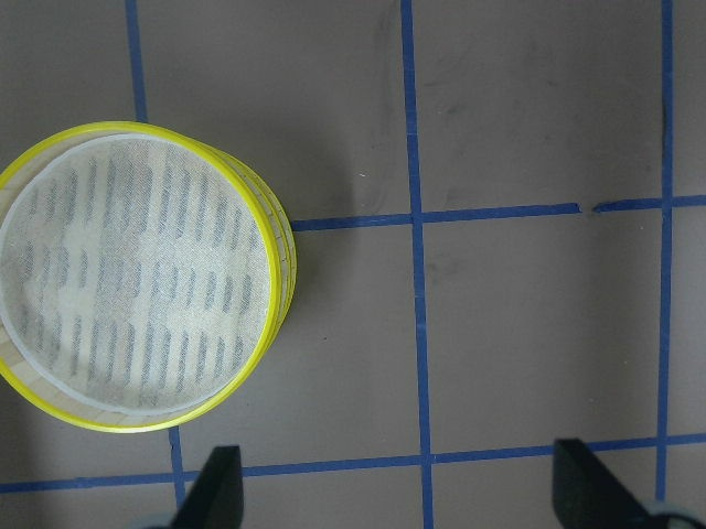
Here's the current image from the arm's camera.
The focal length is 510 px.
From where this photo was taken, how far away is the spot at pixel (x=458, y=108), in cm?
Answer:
About 46.2 cm from the camera.
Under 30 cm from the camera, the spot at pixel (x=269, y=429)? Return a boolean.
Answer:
False
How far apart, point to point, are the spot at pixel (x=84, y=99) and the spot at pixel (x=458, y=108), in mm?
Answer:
approx 335 mm
